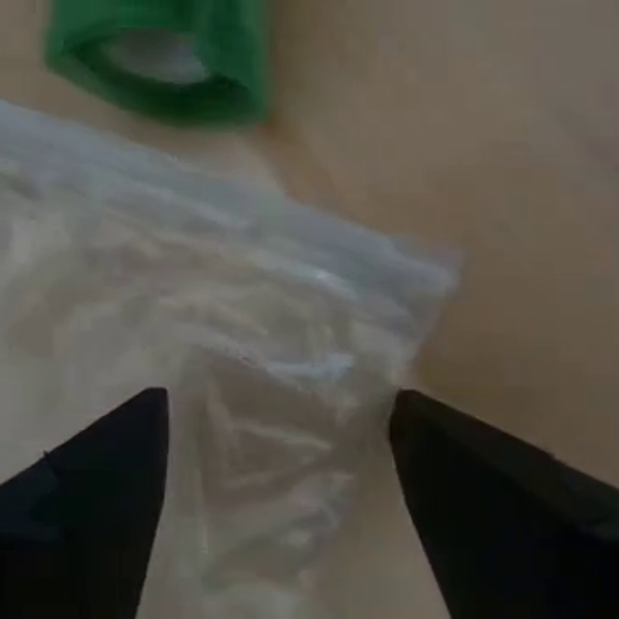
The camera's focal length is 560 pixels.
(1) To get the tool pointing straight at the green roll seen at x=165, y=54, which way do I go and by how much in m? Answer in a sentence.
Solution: I'd say 0.025 m left and 0.066 m up.
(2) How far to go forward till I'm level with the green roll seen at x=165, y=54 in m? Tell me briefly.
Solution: 0.036 m more.
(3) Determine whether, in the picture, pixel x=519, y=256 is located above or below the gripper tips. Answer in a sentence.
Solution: Pixel x=519, y=256 appears above the gripper tips in the picture.
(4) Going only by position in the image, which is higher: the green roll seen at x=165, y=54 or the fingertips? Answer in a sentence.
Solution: The green roll seen at x=165, y=54 is higher in the image.
